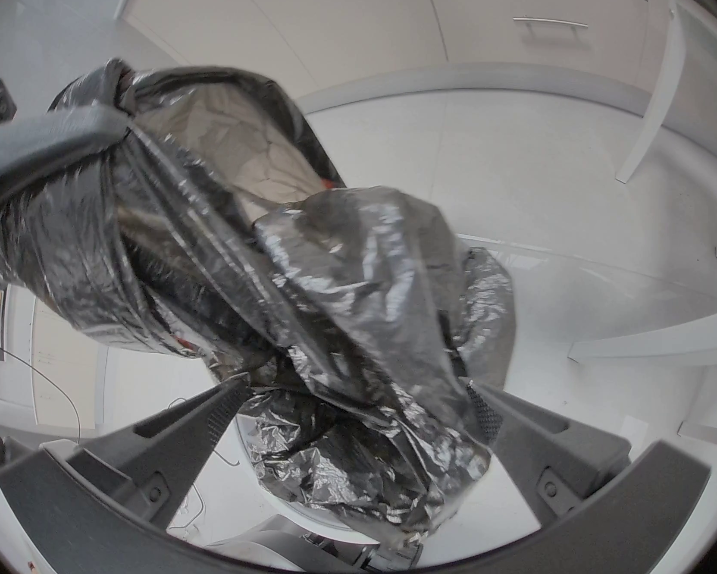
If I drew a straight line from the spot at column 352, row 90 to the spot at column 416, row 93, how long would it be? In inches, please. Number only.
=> 8.0
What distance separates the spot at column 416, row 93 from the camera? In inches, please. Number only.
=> 19.9
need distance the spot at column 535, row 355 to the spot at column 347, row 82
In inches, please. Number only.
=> 30.8
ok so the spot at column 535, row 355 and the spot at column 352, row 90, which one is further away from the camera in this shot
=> spot at column 352, row 90
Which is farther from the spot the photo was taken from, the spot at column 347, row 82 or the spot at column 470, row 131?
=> spot at column 347, row 82
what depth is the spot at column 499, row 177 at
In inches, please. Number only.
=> 14.6
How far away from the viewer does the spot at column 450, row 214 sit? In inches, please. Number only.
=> 15.6
